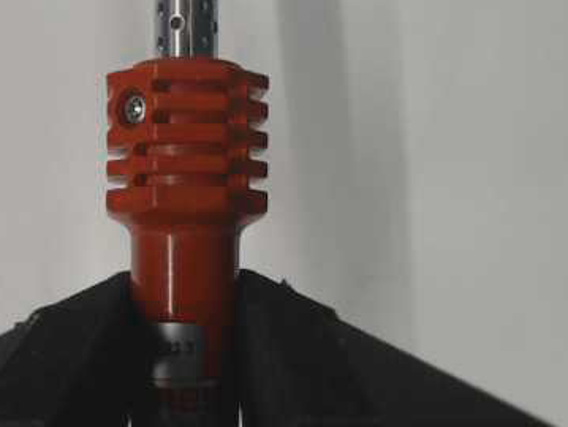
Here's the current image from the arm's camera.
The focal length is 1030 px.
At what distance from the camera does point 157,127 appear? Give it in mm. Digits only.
144
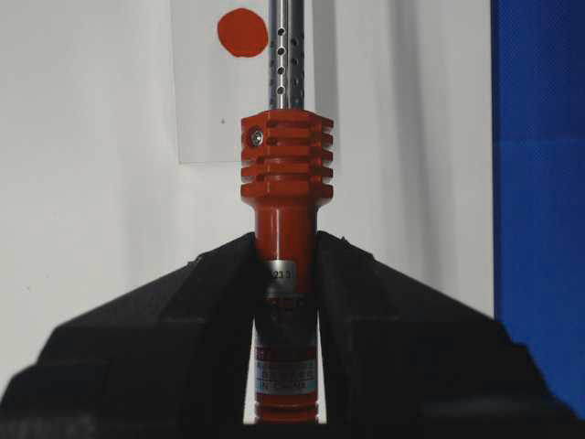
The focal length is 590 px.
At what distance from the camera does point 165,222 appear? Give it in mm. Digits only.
247
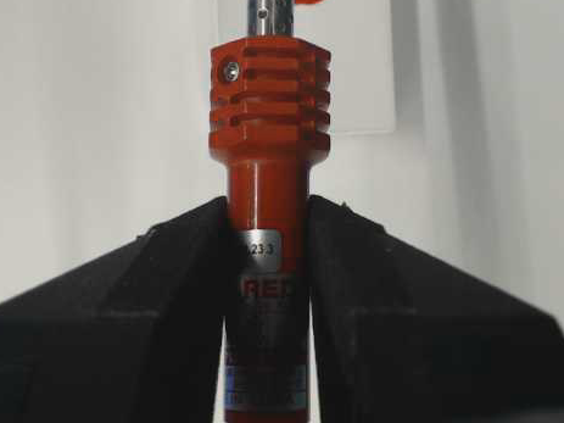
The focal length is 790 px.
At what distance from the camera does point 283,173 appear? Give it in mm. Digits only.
148
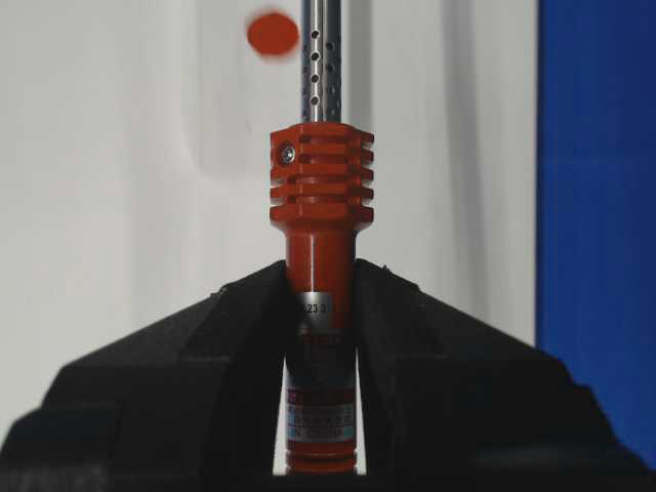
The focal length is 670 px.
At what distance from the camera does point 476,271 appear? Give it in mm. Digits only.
279
